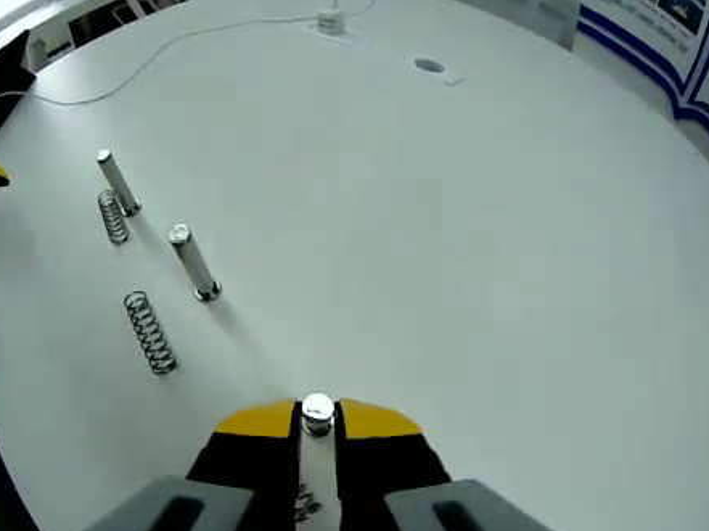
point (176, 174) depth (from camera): 24 cm
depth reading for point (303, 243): 22 cm
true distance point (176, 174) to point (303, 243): 13 cm
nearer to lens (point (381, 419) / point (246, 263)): point (381, 419)
